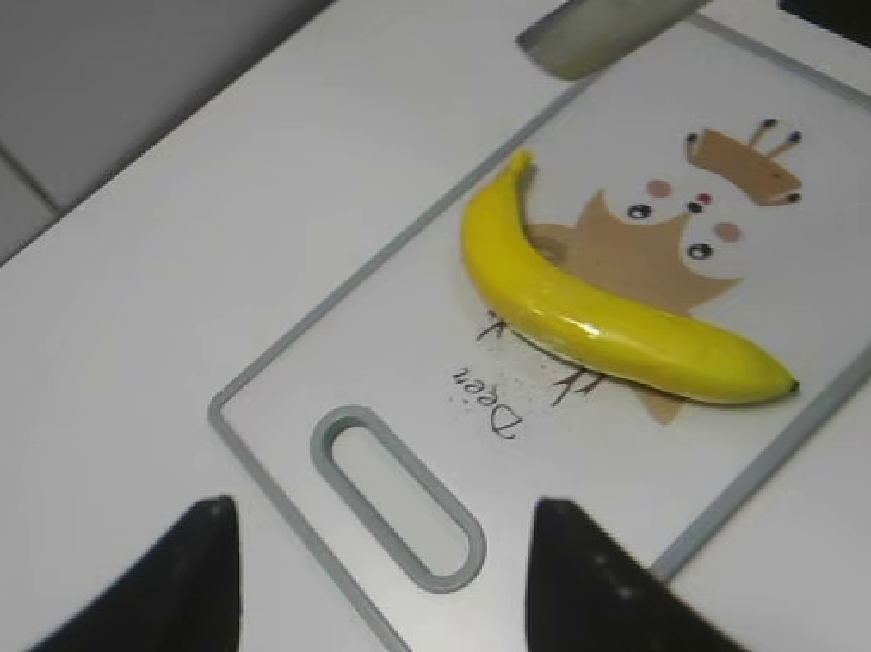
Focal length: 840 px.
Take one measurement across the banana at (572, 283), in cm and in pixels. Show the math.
True size: about 16.0 cm
Opposite edges: (471, 199), (712, 401)
Size in pixels = sqrt((712 - 471)^2 + (401 - 199)^2) = 314 px
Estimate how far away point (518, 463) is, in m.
0.406
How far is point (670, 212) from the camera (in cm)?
45.0
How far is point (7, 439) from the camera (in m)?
0.507
